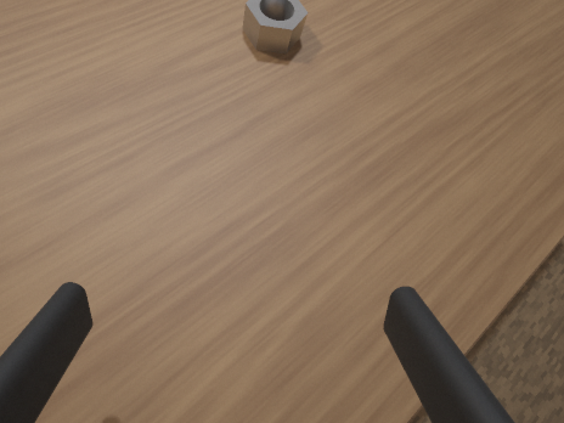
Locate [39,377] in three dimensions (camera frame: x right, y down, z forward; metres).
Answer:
(-0.055, 0.038, 0.070)

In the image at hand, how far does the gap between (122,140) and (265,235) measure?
0.104 meters

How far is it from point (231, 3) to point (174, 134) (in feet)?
0.424

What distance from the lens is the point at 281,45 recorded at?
240mm

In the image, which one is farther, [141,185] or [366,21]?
[366,21]

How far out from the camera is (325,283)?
186mm

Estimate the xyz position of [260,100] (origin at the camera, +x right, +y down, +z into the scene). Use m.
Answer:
(-0.016, -0.075, 0.226)

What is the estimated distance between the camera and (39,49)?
0.203 m

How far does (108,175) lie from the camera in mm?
181

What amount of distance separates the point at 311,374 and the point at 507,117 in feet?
0.781

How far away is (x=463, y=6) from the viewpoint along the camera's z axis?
31.4 centimetres

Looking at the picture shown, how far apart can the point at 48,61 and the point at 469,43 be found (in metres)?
0.322

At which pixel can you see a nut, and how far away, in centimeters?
[269,29], 22.8 centimeters

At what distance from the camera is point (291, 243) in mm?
191

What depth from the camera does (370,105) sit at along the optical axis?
245 mm

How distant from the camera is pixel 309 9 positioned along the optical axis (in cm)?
27.2
